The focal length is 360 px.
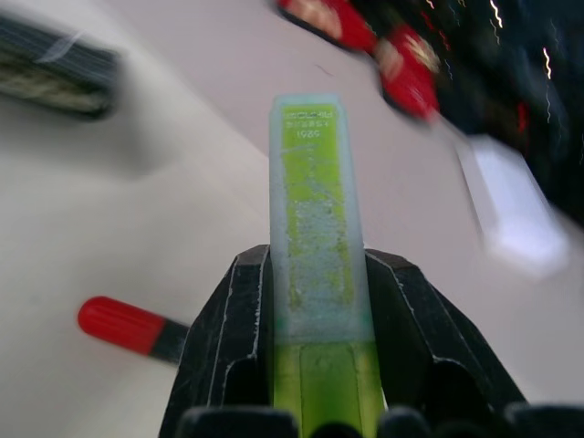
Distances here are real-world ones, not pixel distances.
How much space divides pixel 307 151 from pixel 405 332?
0.058 metres

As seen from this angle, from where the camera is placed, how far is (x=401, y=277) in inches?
2.91

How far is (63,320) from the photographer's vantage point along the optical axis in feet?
0.513

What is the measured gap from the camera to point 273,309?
79 millimetres

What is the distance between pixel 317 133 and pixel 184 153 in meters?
0.171

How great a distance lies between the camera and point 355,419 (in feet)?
0.237

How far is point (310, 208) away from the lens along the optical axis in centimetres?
9.4

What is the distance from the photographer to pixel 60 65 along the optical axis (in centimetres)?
20.7

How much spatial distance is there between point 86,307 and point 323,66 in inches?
17.57

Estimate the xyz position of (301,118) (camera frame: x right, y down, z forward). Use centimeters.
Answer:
(0.4, -3.1, 10.9)

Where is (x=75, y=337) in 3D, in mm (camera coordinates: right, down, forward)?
(-93, 51, 155)

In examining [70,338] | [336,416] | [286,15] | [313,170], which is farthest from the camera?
[286,15]

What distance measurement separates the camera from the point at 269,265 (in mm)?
86

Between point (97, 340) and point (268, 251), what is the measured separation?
0.377 ft

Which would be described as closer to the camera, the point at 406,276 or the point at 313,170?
the point at 406,276

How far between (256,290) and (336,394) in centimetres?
2.7

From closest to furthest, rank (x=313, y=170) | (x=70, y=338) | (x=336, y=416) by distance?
(x=336, y=416) < (x=313, y=170) < (x=70, y=338)

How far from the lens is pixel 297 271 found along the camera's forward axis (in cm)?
8.6

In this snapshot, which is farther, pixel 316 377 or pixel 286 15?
pixel 286 15

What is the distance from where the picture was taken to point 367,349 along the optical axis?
0.078 m

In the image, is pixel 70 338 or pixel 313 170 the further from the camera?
pixel 70 338

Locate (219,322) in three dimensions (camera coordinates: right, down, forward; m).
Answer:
(-0.012, 0.018, 0.064)

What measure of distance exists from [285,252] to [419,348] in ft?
0.126
